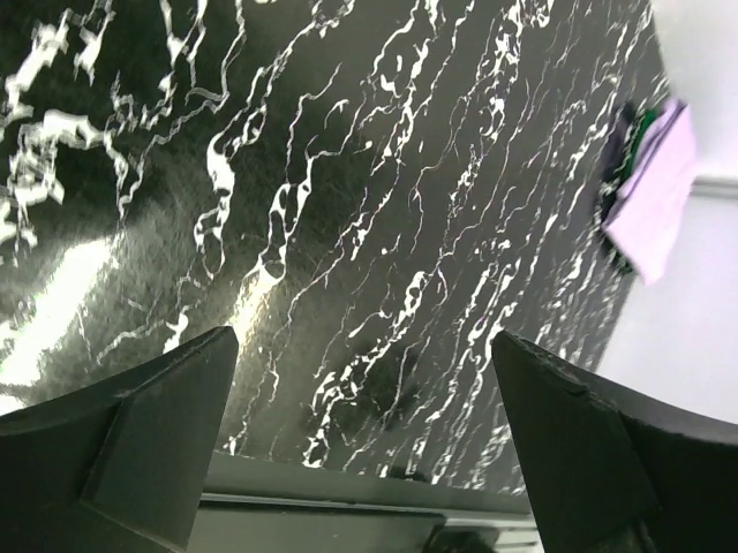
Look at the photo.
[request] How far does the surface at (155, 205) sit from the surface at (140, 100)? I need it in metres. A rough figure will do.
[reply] about 0.06 m
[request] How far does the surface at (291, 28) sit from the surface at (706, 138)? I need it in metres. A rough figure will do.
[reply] about 0.84 m
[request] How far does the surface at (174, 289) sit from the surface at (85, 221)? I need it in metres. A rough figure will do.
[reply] about 0.06 m
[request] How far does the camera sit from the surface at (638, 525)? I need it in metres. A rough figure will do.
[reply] about 0.07 m
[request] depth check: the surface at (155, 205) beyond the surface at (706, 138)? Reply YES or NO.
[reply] NO
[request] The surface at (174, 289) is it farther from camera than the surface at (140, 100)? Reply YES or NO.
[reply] YES
